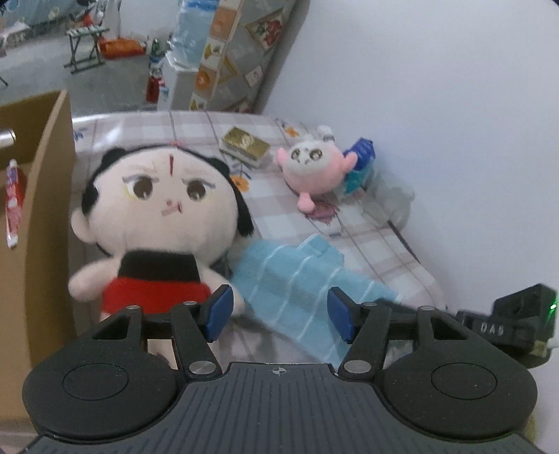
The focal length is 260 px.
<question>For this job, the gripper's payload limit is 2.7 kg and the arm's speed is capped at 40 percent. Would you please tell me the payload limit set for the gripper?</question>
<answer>The gripper's payload limit is 2.7 kg.</answer>
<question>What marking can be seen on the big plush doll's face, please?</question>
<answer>Small dark star-like marks</answer>
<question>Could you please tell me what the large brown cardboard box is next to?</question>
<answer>The large brown cardboard box is next to the big plush doll with black hair.</answer>
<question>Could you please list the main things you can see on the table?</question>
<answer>There is a large black-haired plush doll, a pink and white plush toy, a light blue item by the gripper, a small box, and a brown cardboard box at the left.</answer>
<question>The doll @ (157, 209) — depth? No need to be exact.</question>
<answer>about 7 in</answer>
